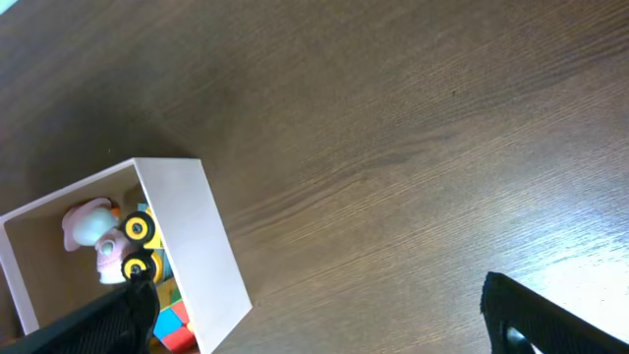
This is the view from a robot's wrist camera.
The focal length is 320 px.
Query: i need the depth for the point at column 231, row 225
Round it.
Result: 37 centimeters
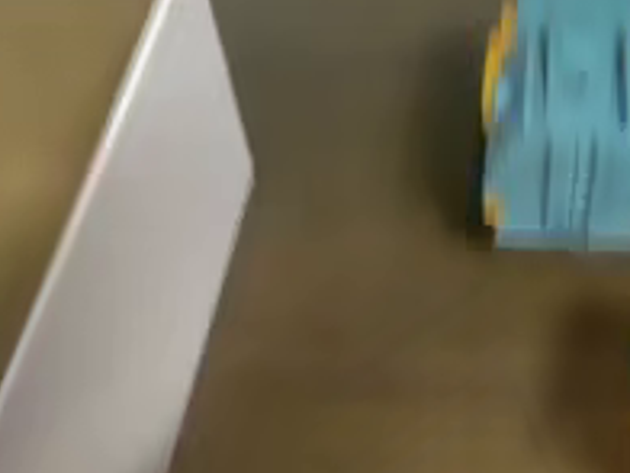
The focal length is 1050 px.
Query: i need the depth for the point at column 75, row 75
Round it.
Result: 35 centimeters
